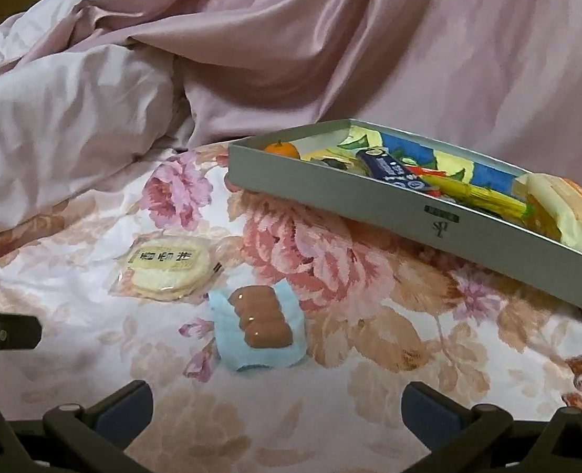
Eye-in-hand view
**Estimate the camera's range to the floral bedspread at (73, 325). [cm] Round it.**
24 centimeters

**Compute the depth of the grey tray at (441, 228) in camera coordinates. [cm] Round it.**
24 centimeters

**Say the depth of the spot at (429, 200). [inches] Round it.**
9 inches

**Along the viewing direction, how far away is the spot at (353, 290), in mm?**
301 millimeters

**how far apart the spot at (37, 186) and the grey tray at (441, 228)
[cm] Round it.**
37 centimeters

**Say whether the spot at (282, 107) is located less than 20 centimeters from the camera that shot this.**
no

